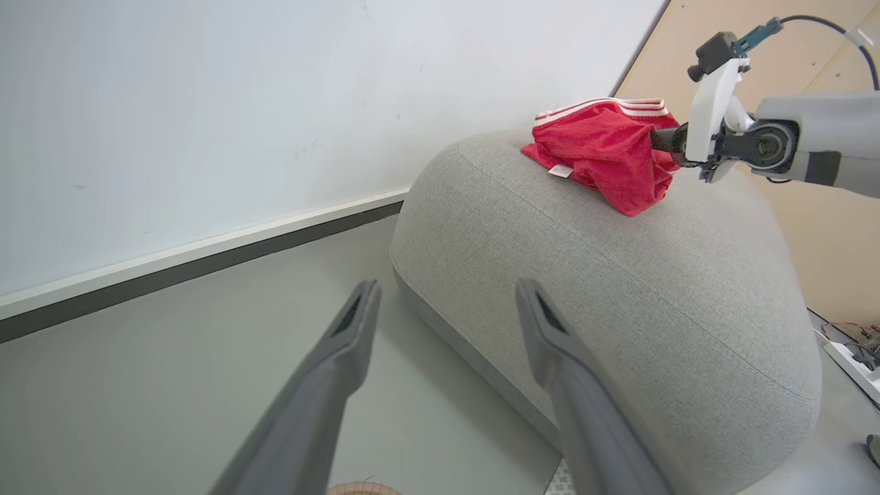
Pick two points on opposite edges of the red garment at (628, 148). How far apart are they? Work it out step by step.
Physical size ≈ 15.3 cm
Opposite edges: (560, 108), (672, 174)
Size in the image = √((672 − 560)² + (174 − 108)²) = 130 px
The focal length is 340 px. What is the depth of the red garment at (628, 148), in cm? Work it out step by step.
Depth = focal length × physical size / size in the image = 340 × 15.3 / 130 = 40.0 cm
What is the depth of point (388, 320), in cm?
61.6
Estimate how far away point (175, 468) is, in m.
0.363
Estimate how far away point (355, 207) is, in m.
0.728
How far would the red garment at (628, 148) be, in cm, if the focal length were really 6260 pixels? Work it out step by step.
Depth = focal length × physical size / size in the image = 6260 × 15.3 / 130 = 736.8 cm
